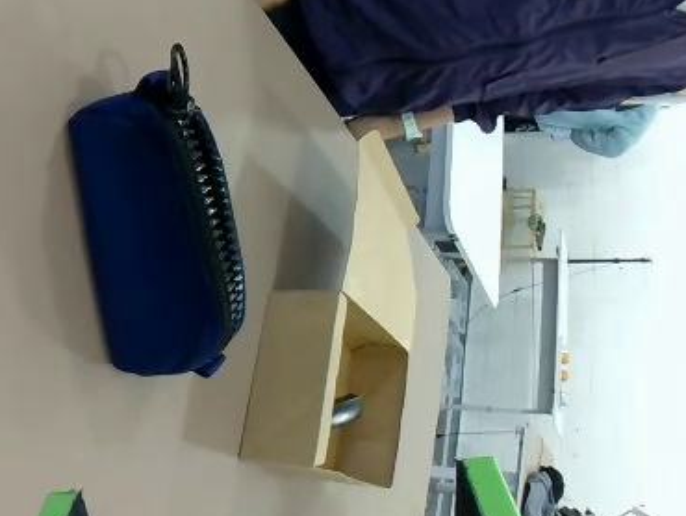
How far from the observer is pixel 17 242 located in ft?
1.336

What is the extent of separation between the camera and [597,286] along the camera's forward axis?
14.564 ft

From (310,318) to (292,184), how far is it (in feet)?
0.550

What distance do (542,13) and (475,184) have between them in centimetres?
90.2

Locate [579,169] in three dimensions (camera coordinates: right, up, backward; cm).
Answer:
(179.5, 67.4, -485.3)

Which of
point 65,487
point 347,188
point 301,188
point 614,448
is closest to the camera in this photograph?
point 65,487

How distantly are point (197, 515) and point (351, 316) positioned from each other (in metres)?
0.291

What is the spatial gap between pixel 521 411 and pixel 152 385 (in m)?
3.915

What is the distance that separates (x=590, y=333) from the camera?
433.7 centimetres

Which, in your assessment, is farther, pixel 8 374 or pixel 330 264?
pixel 330 264

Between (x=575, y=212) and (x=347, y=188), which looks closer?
(x=347, y=188)

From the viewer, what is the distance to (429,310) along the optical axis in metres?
1.242

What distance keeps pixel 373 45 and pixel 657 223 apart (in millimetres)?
4195

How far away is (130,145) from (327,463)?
54.7cm

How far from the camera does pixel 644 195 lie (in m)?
4.555

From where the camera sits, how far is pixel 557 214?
479.0 cm

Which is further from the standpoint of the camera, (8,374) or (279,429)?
(279,429)

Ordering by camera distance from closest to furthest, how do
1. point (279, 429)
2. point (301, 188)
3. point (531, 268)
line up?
point (279, 429) < point (301, 188) < point (531, 268)

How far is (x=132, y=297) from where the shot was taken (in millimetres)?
463

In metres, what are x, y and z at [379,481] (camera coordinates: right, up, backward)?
(0.050, -0.282, -0.820)

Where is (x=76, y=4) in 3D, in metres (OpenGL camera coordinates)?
(-0.195, 0.194, -0.454)

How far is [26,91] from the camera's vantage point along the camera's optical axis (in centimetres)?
41.4

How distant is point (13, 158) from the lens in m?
0.404
